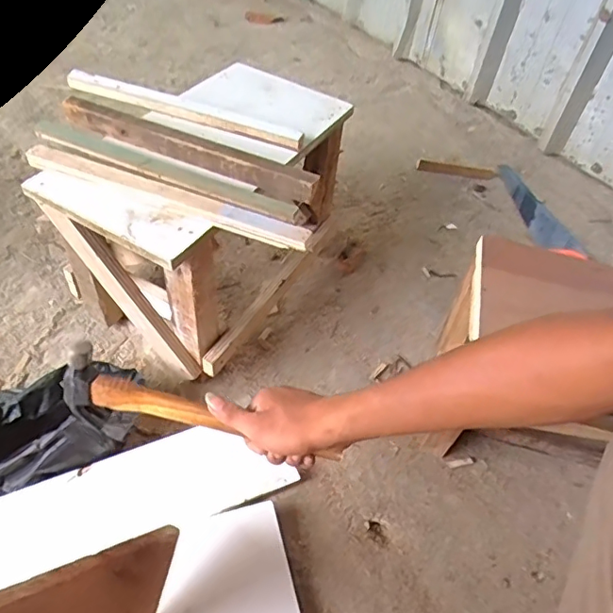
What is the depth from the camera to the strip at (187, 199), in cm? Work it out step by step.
Edge pixels: (26, 152), (315, 244)
Physical size across the line of sight ≈ 35.0 cm
Apparent size = sqrt((315 - 26)^2 + (244 - 152)^2) = 303 px
Focal length ≈ 530 px
Distance = focal length * physical size / apparent size = 530 * 35.0 / 303 = 61.2 cm
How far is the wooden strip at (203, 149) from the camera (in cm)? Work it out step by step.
Edge pixels: (65, 110), (315, 192)
Physical size across the line of sight ≈ 33.1 cm
Apparent size = sqrt((315 - 65)^2 + (192 - 110)^2) = 263 px
Distance = focal length * physical size / apparent size = 530 * 33.1 / 263 = 66.7 cm
